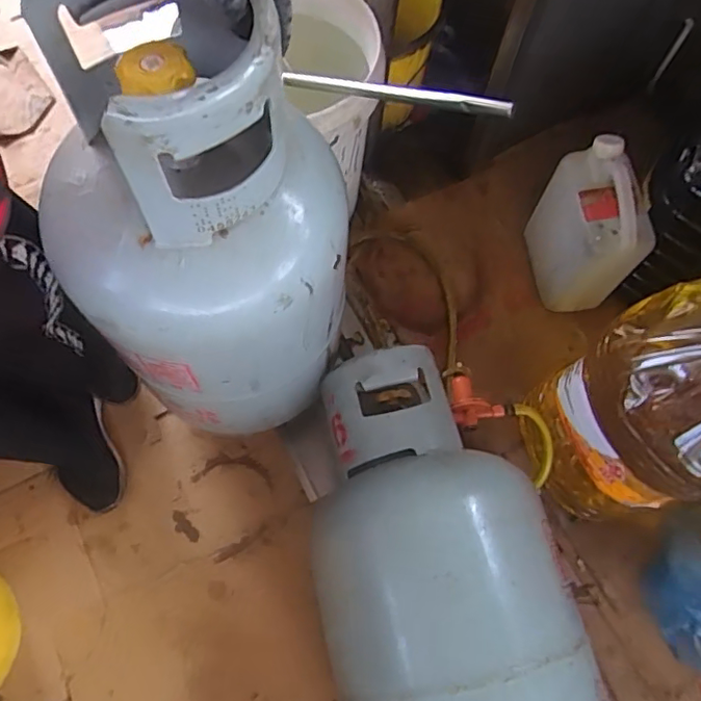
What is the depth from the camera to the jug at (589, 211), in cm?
99.7
